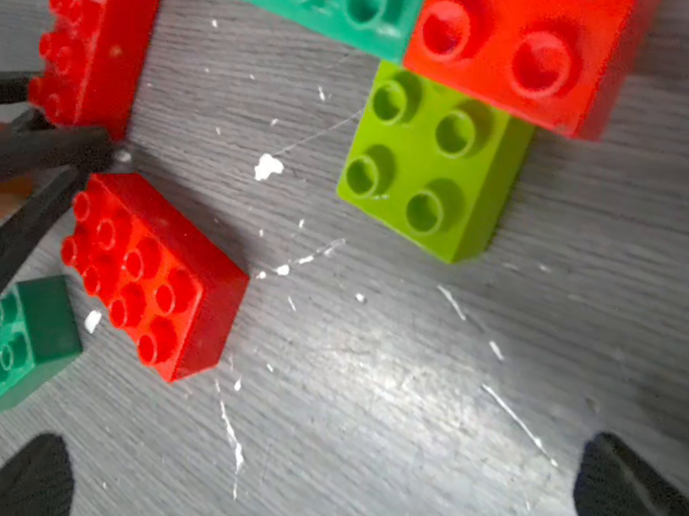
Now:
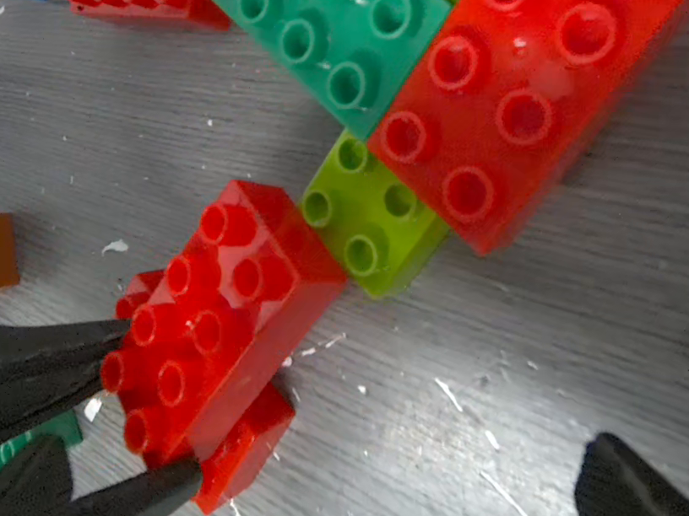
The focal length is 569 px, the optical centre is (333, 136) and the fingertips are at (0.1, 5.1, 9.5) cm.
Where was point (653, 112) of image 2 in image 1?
out of view
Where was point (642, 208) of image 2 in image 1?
[681, 91]
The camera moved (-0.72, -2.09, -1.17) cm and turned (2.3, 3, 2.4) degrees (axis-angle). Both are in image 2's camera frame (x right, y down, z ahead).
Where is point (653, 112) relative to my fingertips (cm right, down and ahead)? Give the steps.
Same point in image 1: out of view, so can't triangulate
Depth ≈ 12.3 cm
Right of the camera = (x − centre x) × depth ÷ focal length = (653 − 333) × 12.3 ÷ 569 = 6.9 cm
Down from the camera = (y − centre y) × depth ÷ focal length = (112 − 136) × 12.3 ÷ 569 = -0.5 cm
Offset = (right, down, depth) − fingertips = (6.9, -0.5, 12.3) − (0.1, 5.1, 9.5) = (6.8, -5.6, 2.8) cm
Between the fingers? no
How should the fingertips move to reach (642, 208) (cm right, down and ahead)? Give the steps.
Same point in image 1: (681, 91)
Lens distortion: small
With the camera's turn undone = (681, 91) rotated by (-2.3, -3, -2.4) degrees = (639, 101)
Parallax in y = 101 − 208 = -107 px
Pixels from centre = 101 − 136 = -35 px
Depth = (focal length × move down − pixels from centre × move ahead) ÷ parallax = (569 × (-2.09) − (-35) × (-1.17)) ÷ (-107) = (-1189.21 − 40.95) ÷ (-107) = -1230.16 ÷ (-107) = 11.5 cm
Right of the camera = (x − centre x) × depth ÷ focal length = (642 − 333) × 11.5 ÷ 569 = 6.2 cm
Down from the camera = (y − centre y) × depth ÷ focal length = (208 − 136) × 11.5 ÷ 569 = 1.5 cm
Offset = (right, down, depth) − fingertips = (6.2, 1.5, 11.5) − (0.1, 5.1, 9.5) = (6.1, -3.6, 2.0) cm
Between the fingers? no
